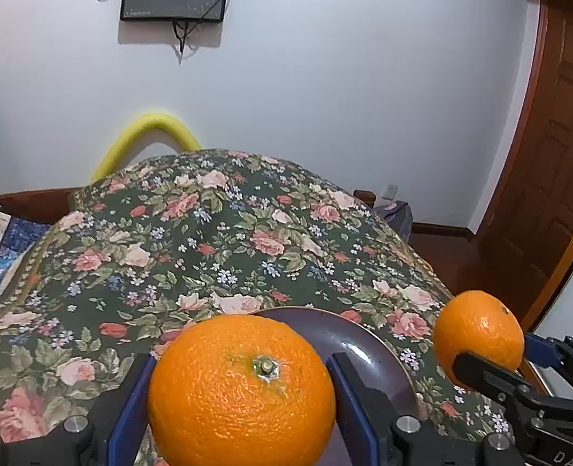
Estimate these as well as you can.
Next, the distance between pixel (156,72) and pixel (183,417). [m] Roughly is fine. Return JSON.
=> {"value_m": 1.39}
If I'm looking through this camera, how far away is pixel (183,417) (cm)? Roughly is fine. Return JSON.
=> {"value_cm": 8}
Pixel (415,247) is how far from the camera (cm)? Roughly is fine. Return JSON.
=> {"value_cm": 193}
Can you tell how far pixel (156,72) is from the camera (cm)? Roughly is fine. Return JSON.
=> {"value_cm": 116}
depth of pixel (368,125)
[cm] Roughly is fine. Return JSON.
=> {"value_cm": 158}
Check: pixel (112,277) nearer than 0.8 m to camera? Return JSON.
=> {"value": true}
